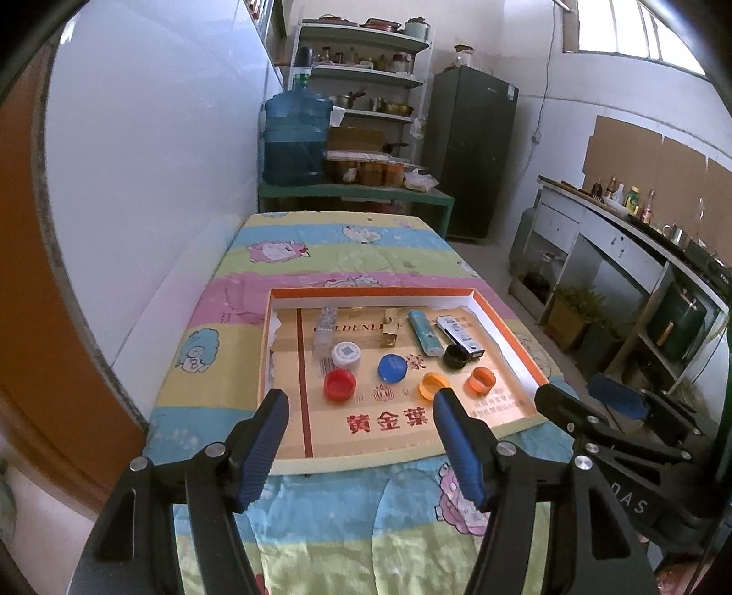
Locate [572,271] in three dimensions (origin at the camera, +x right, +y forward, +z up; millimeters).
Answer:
(1073, 1180, 156)

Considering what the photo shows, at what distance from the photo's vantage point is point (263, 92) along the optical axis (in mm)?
793

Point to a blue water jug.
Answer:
(297, 136)

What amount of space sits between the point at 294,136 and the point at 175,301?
894mm

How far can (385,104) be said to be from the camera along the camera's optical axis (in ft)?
5.92

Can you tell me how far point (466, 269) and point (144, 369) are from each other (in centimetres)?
56.4

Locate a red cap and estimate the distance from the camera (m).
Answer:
(340, 384), 0.255 m

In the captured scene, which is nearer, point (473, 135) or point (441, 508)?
point (441, 508)

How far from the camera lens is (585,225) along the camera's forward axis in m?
1.01

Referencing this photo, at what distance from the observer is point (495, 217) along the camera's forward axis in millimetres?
2334

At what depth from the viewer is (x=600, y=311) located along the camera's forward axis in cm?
105.1

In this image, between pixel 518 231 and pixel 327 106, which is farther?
pixel 518 231

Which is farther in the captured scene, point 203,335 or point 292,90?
point 292,90

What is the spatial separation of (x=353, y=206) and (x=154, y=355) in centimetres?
166.6

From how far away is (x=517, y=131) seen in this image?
1.86 meters

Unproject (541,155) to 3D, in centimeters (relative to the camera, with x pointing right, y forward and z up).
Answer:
(138.2, 171.1, 115.4)

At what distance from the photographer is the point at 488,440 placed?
0.250 feet

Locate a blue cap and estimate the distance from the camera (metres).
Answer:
(391, 367), 0.276 metres

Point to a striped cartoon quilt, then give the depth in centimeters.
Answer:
(338, 255), 52.3 centimeters

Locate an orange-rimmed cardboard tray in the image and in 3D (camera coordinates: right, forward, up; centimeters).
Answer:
[512, 341], at (18.8, 32.4, -5.4)

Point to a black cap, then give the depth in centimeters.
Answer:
(456, 356), 31.3 centimeters

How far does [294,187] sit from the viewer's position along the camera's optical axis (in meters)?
0.99

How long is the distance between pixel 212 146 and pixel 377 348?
0.44 m
